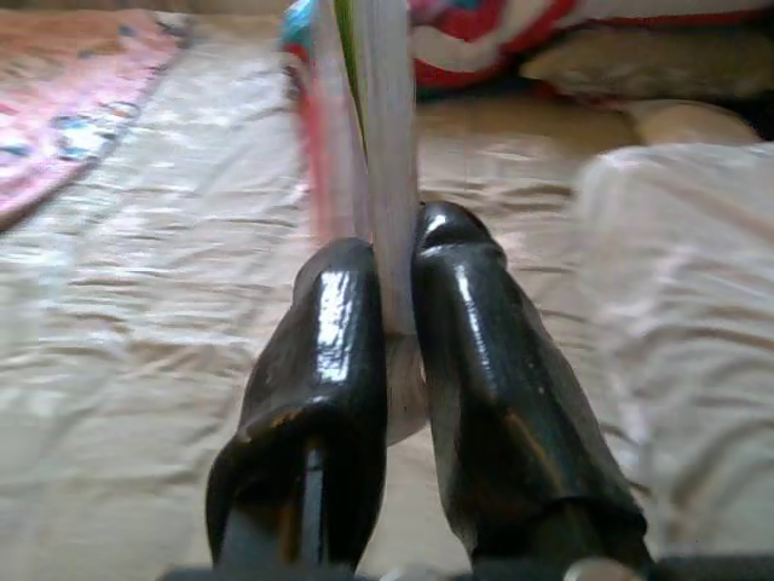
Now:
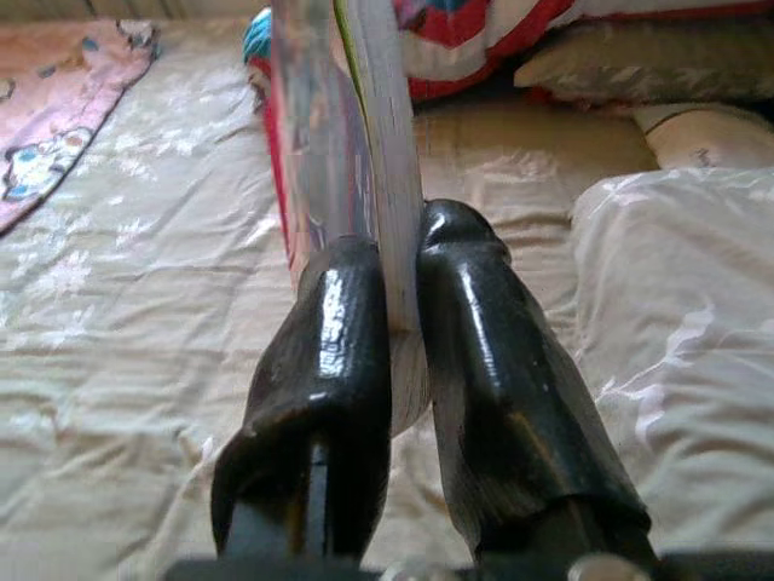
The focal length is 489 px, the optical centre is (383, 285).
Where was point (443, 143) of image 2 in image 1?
[459, 127]
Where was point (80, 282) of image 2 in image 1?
[137, 229]
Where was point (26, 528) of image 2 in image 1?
[115, 413]
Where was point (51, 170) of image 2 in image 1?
[101, 137]
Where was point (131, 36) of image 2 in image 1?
[166, 26]
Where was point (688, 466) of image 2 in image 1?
[673, 352]
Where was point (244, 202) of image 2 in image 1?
[281, 169]
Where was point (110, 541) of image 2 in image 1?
[188, 424]
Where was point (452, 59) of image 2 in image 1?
[470, 53]
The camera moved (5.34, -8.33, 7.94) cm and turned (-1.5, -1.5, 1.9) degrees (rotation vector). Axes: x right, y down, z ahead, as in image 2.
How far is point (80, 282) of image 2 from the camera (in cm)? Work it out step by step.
Match in image 1: (137, 229)
Lens distortion: small
Without the rotation = (137, 229) rotated by (1.5, 1.5, -1.9) degrees = (150, 225)
Parallax in x = 150 − 80 = 70 px
Pixels from centre = 150 − 383 = -233 px
Depth = (focal length × move right − pixels from centre × move ahead) ÷ parallax = (489 × 5.34 − (-233) × 7.94) ÷ 70 = (2611.26 − (-1850.02)) ÷ 70 = 4461.28 ÷ 70 = 63.7 cm
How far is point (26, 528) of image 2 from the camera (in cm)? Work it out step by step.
Match in image 1: (115, 413)
Lens distortion: small
Without the rotation = (115, 413) rotated by (1.5, 1.5, -1.9) degrees = (137, 406)
Parallax in y = 406 − 528 = -122 px
Pixels from centre = 406 − 285 = 121 px
Depth = (focal length × move down − pixels from centre × move ahead) ÷ parallax = (489 × (-8.33) − 121 × 7.94) ÷ (-122) = (-4073.37 − 960.74) ÷ (-122) = -5034.11 ÷ (-122) = 41.3 cm
